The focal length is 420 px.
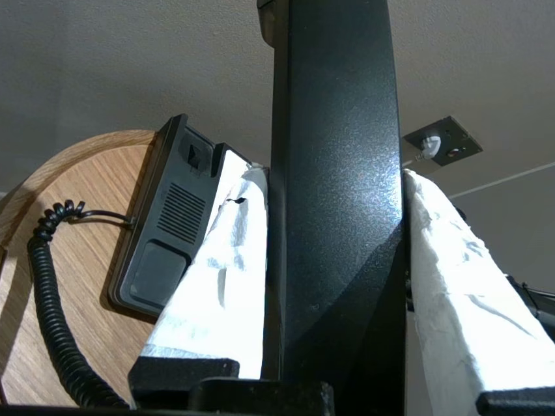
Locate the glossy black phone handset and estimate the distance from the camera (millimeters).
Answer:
(333, 126), 111 millimeters

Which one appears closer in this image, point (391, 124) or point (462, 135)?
point (391, 124)

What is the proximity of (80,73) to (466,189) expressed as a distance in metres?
0.868

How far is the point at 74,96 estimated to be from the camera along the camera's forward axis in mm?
555

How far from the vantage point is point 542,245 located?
0.874 metres

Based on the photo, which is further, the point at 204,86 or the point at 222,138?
the point at 222,138

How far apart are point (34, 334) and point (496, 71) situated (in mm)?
630

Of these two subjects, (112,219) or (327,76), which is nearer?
(327,76)

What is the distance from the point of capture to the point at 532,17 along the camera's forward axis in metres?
0.488

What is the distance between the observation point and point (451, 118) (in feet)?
2.268

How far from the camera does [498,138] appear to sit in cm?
77.4

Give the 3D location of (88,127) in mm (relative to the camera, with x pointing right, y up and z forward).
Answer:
(-275, 118, 625)

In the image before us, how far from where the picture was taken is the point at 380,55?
120 mm

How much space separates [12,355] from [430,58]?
55.4 cm

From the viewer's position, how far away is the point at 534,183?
0.916 metres

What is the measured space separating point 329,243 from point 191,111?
1.792ft

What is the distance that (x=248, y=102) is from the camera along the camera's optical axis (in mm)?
602

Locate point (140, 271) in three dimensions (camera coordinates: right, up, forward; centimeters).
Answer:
(-12.7, -6.0, 39.9)
